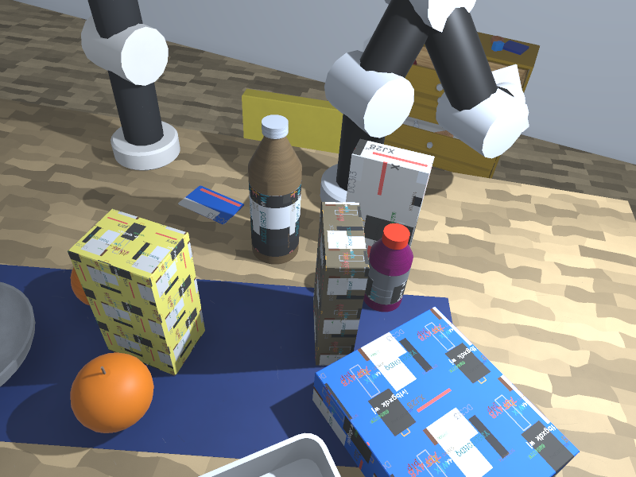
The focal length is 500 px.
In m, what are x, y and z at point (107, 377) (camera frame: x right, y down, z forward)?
(-0.197, 0.130, 0.466)

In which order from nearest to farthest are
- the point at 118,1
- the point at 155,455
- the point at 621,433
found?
the point at 155,455
the point at 621,433
the point at 118,1

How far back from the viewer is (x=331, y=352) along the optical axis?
550 mm

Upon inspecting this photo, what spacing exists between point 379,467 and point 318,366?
0.486 ft

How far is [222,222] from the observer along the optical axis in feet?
2.39

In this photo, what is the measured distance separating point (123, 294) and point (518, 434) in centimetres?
39.2

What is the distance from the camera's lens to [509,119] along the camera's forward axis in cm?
64.4

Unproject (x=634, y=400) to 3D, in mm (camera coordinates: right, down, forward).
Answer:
(355, 182, 560)

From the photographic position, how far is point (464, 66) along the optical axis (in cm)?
62.0

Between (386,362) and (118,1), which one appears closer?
(386,362)

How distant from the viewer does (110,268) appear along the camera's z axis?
44.7 centimetres

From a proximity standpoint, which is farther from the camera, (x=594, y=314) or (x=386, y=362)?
(x=594, y=314)

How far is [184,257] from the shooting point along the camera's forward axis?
1.600 ft

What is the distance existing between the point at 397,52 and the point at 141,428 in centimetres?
51.4

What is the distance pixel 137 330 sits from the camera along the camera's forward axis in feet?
1.67

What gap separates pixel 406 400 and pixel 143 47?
1.872 feet

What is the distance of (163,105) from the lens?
2717 mm

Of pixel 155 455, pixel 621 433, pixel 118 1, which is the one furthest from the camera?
pixel 118 1

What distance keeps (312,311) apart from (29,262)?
1.240 ft

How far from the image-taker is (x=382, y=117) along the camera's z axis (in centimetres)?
63.9

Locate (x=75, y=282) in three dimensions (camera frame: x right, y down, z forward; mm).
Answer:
(-277, 50, 570)

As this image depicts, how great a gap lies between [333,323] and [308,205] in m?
0.29

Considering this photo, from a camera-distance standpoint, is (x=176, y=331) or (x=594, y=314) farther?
(x=594, y=314)
